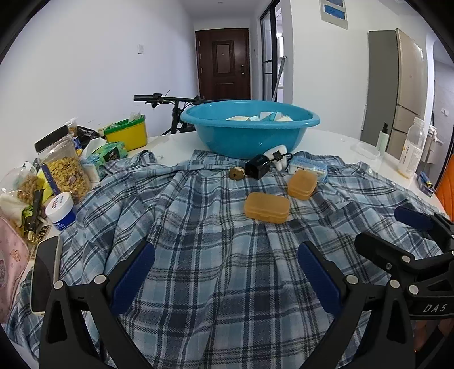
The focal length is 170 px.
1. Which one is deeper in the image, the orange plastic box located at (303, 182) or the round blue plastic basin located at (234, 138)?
The round blue plastic basin.
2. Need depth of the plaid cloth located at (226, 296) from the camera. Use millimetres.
Approx. 150 mm.
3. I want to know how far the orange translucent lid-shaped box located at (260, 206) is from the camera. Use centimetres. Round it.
Approx. 23 cm.
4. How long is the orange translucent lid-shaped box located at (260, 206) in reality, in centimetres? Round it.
Approx. 6 cm.
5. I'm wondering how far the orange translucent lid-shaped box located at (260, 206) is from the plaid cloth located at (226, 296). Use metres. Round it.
Approx. 0.12 m.
